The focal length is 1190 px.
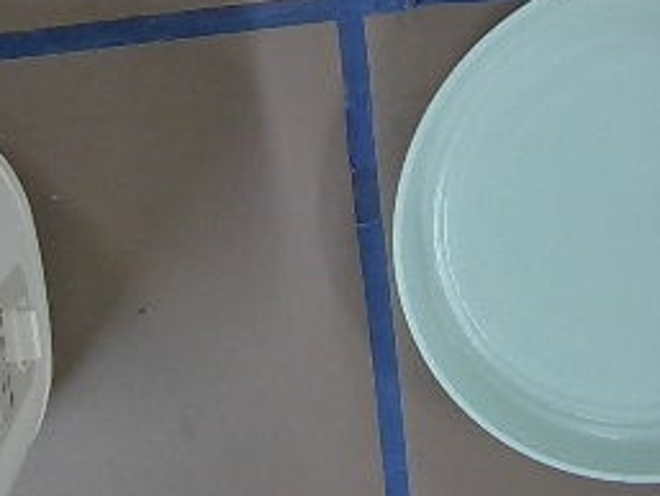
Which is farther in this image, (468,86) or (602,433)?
(602,433)

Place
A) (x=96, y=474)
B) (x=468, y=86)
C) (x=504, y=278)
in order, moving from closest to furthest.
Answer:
1. (x=468, y=86)
2. (x=504, y=278)
3. (x=96, y=474)

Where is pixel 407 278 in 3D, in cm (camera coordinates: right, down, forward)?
(2.9, 1.1, 44.8)

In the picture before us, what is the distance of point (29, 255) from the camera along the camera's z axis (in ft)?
1.376

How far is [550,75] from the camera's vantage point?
1.433 feet

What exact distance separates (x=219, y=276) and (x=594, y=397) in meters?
0.156

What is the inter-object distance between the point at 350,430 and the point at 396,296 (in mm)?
60

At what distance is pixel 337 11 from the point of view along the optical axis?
441 millimetres

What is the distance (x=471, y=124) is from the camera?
1.438 feet

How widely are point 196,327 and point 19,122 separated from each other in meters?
0.106

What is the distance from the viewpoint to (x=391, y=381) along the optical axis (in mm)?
483

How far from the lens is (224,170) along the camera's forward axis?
45.7 cm

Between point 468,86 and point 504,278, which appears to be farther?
point 504,278

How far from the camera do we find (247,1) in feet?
1.440

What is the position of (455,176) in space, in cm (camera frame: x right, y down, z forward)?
(4.7, -2.7, 44.5)

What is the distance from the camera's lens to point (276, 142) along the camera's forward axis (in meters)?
0.454

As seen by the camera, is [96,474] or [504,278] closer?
[504,278]

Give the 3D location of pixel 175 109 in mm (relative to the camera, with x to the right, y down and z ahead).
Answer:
(-59, -53, 450)

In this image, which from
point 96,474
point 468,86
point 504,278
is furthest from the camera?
point 96,474

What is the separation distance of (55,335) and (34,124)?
0.281ft

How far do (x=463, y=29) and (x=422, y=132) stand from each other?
1.77 inches

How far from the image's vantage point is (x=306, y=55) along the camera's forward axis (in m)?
0.445

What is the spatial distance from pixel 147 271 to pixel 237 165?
0.056 metres
